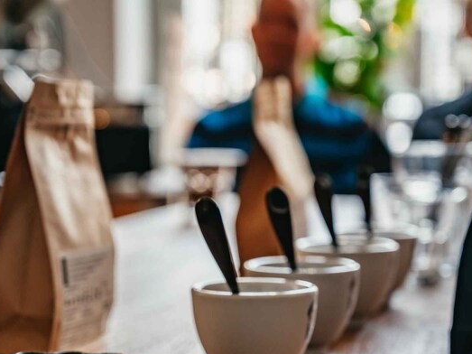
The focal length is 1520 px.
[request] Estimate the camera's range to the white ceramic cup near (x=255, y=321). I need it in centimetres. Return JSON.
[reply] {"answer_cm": 115.4}
